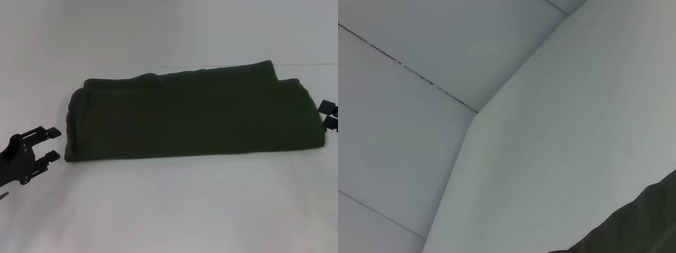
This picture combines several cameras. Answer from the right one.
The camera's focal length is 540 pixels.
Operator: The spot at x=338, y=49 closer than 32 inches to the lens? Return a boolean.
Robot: False
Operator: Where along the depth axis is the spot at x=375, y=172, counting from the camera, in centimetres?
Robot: Roughly 115.4 centimetres.
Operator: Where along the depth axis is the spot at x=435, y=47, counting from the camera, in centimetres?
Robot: Roughly 125.6 centimetres.
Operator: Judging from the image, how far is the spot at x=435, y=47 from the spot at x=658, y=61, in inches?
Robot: Roughly 27.8 inches.
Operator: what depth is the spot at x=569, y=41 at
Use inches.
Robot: Roughly 40.0 inches.
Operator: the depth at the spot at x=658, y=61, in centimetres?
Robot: Roughly 64.6 centimetres.
